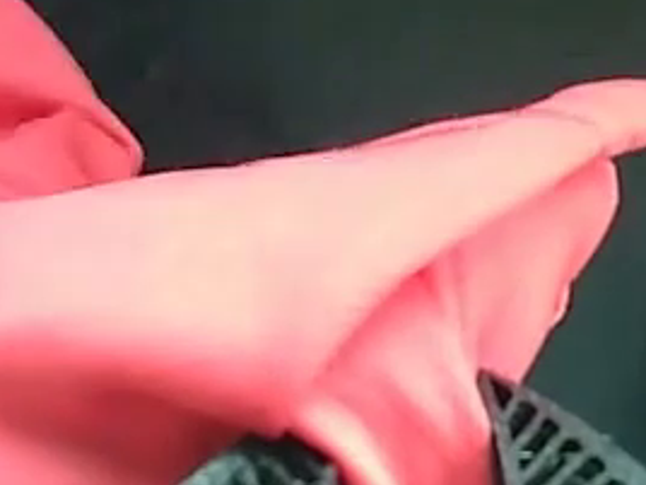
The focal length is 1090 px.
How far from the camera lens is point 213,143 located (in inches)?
12.62

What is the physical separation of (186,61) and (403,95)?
63mm

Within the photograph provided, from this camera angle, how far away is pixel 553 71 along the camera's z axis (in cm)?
32.4

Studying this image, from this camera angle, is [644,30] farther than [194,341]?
Yes

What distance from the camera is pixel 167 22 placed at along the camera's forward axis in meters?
0.326

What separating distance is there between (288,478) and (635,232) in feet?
0.746

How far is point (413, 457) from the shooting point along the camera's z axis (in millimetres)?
118

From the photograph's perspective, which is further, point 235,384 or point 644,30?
point 644,30

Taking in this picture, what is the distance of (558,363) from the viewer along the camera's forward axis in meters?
0.310

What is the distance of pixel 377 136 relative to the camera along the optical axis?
32.1 centimetres

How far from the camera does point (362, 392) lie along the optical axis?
0.120 meters

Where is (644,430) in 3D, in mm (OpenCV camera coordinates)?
(92, 54, 308)

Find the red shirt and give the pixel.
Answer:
[143,310]

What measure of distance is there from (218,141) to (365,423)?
0.211 meters

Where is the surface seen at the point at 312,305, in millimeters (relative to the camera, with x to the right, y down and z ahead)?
(-1, 7, 118)

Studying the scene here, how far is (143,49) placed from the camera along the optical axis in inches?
12.77

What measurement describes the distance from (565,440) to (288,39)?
0.230 m

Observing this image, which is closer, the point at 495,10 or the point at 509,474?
the point at 509,474
